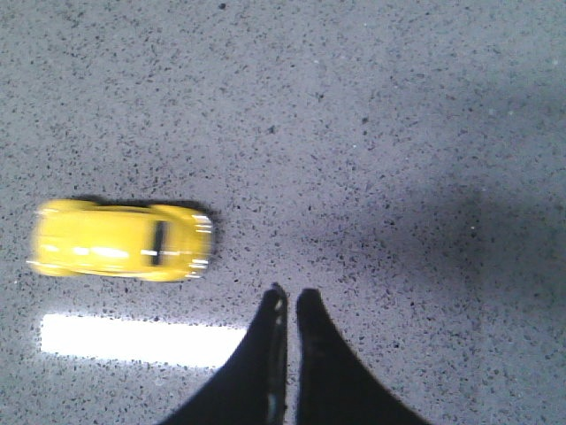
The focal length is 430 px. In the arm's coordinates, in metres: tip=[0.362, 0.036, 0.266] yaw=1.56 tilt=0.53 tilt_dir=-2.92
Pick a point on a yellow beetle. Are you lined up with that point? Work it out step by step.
Yellow beetle: at (154, 243)
Going straight down, the gripper lands at: (320, 291)
Error right in the image ≈ -0.089 m
Error up in the image ≈ 0.031 m
Image right, in the arm's axes = (cos(yaw), sin(yaw)) = (cos(1.56), sin(1.56)) = (0.011, 1.000)
Image up, in the arm's axes = (-sin(yaw), cos(yaw)) = (-1.000, 0.011)
Move = error right × image right + error up × image up = -0.089 × (0.011, 1.000) + 0.031 × (-1.000, 0.011) = (-0.032, -0.089) m
New position = tip + move = (0.362, 0.036) + (-0.032, -0.089) = (0.330, -0.053) m
Length of the move = √((-0.032)² + (-0.089)²) = 0.095 m
Lined up (within 0.02 m)? 0.095 ≥ 0.02, so no
